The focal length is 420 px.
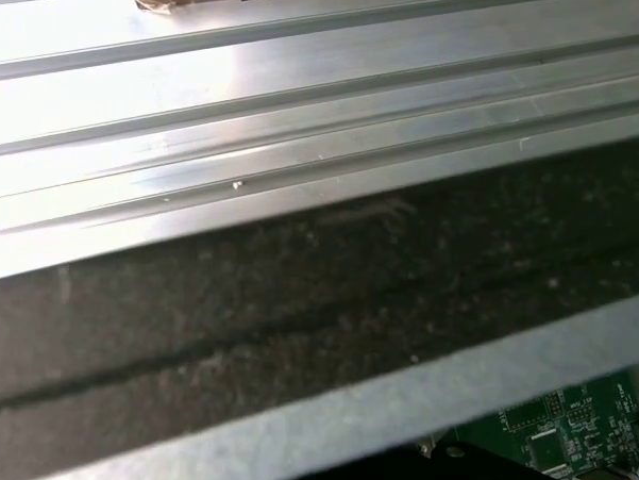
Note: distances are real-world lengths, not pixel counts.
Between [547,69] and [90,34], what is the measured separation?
24.8cm

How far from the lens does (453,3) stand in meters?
0.237

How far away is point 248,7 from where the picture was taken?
21.9 cm

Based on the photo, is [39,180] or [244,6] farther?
[244,6]

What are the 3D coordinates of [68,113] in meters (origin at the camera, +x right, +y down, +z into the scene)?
(-0.121, -0.061, 0.200)

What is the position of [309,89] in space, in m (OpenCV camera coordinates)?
(-0.005, -0.078, 0.220)

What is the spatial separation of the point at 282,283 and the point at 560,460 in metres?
0.211

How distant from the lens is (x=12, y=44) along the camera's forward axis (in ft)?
0.652

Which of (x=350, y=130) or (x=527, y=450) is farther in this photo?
(x=350, y=130)

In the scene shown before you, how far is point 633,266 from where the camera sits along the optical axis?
35 mm

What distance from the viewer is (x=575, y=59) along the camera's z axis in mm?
247

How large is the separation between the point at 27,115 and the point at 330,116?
0.146 m

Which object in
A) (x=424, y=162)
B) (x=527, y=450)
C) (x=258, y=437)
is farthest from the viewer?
(x=424, y=162)

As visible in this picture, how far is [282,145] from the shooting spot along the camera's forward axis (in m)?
0.215

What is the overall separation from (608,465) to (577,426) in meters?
0.021

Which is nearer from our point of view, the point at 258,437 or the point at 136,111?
the point at 258,437

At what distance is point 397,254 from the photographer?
0.031m

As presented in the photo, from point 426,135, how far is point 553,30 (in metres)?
0.106

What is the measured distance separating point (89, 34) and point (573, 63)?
0.874 ft

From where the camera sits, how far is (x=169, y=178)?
0.205m

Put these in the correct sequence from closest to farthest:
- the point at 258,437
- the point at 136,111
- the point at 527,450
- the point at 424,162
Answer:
the point at 258,437
the point at 527,450
the point at 136,111
the point at 424,162

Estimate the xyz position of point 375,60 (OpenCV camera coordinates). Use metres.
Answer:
(0.030, -0.097, 0.227)

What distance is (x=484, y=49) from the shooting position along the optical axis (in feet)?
0.780
